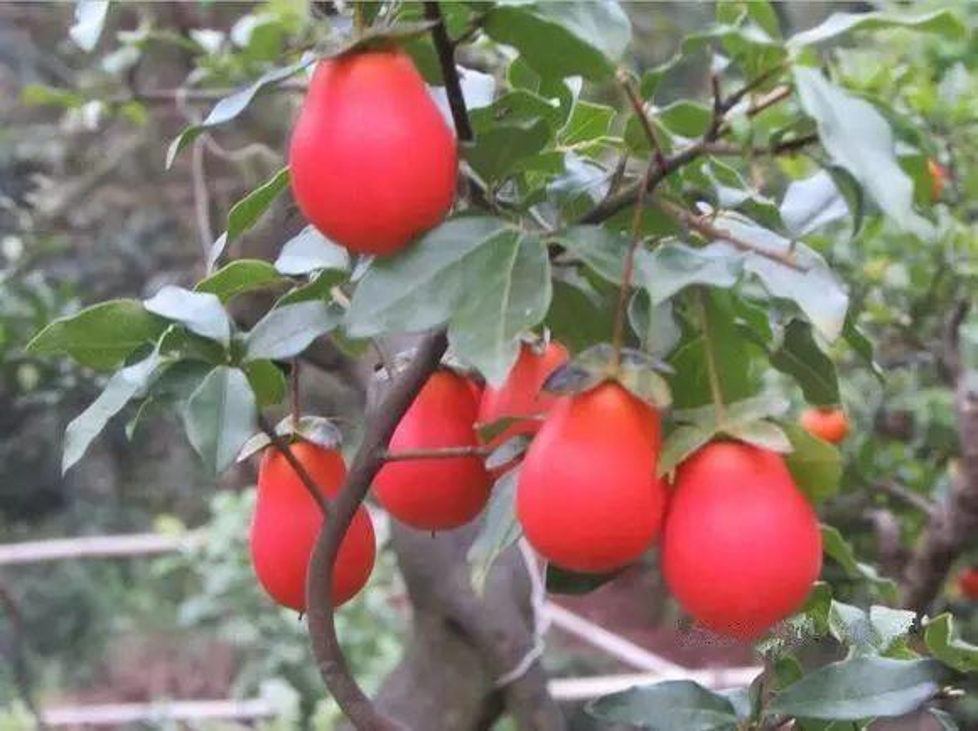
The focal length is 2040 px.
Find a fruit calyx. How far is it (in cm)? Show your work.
Pixel: (614, 371)
Endpoints: (555, 371), (665, 379)
Apparent span = sqrt((665 - 555)**2 + (379 - 371)**2) = 110 px
Real span ~ 2.7 cm
Depth = focal length * real span / apparent span = 2040 * 2.7 / 110 = 50.1 cm
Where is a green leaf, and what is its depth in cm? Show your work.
Pixel: (877, 22)
Endpoints: (788, 39), (960, 21)
Apparent span = sqrt((960 - 788)**2 + (39 - 21)**2) = 173 px
Real span ~ 4.2 cm
Depth = focal length * real span / apparent span = 2040 * 4.2 / 173 = 49.5 cm
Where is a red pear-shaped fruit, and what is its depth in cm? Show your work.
Pixel: (371, 154)
Endpoints: (361, 53), (383, 253)
Apparent span = sqrt((383 - 361)**2 + (253 - 53)**2) = 201 px
Real span ~ 4.9 cm
Depth = focal length * real span / apparent span = 2040 * 4.9 / 201 = 49.7 cm
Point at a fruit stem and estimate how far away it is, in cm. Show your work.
Pixel: (629, 270)
Endpoints: (612, 373), (651, 160)
Apparent span = sqrt((651 - 612)**2 + (373 - 160)**2) = 217 px
Real span ~ 5.4 cm
Depth = focal length * real span / apparent span = 2040 * 5.4 / 217 = 50.8 cm
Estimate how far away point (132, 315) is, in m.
0.575
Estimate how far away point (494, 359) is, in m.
0.498
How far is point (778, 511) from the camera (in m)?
0.494
